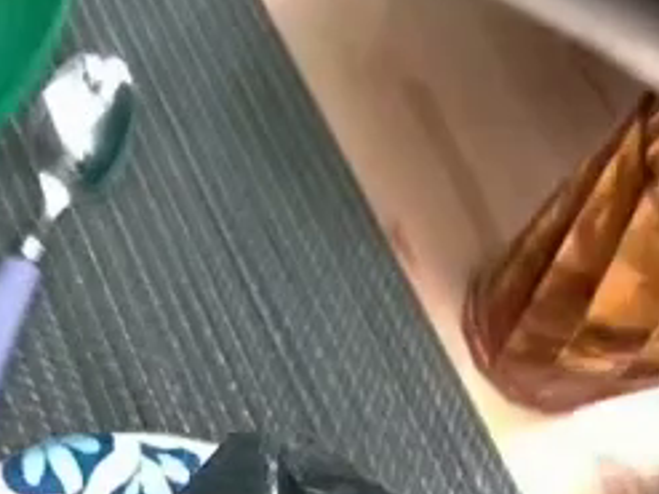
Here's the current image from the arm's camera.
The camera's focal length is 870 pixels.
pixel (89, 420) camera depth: 26.3 cm
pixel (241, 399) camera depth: 28.5 cm
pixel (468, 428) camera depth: 31.1 cm
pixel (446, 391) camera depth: 31.5 cm
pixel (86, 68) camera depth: 32.8 cm
